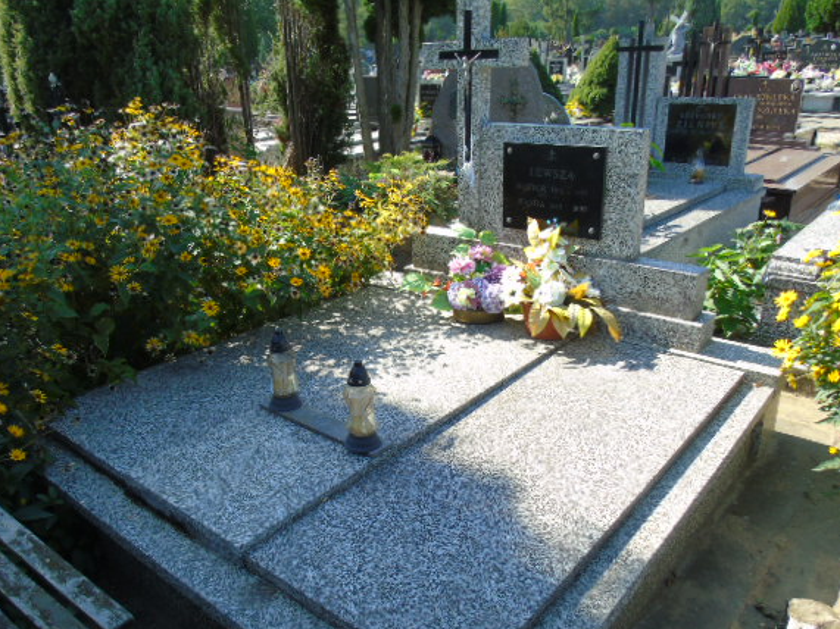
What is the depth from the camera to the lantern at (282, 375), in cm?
246.0
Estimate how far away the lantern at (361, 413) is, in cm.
189.7
